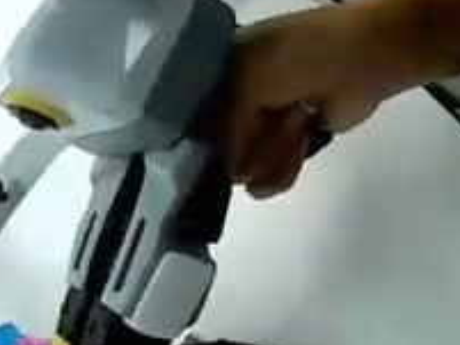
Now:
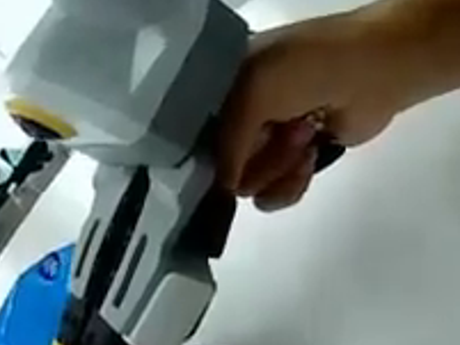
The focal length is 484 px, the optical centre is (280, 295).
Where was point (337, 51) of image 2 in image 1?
moved
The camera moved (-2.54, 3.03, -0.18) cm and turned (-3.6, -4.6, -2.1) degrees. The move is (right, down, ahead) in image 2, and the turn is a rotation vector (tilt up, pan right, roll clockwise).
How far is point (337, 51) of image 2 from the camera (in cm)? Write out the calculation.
Match in image 1: it moved, so can't triangulate
Depth ≈ 16.7 cm
